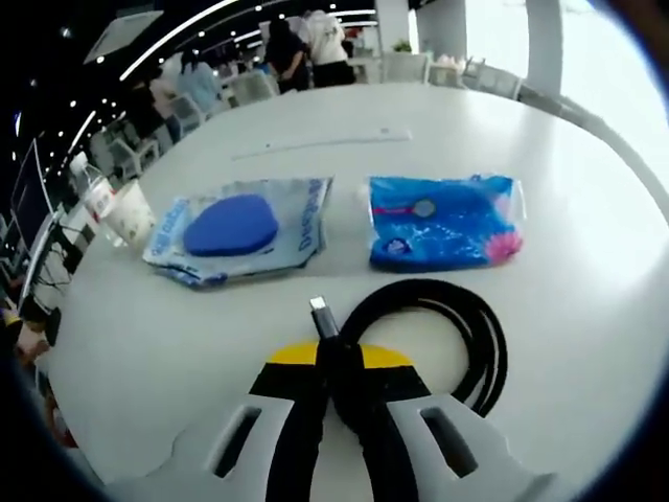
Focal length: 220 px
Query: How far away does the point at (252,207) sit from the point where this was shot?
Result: Maybe 200mm.
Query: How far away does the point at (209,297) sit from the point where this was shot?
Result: Maybe 156mm.
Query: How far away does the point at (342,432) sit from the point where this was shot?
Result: Maybe 88mm.
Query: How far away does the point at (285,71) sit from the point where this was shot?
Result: Maybe 1690mm.
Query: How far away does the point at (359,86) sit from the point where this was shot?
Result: Maybe 651mm.
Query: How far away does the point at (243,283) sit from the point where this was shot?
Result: Maybe 161mm.
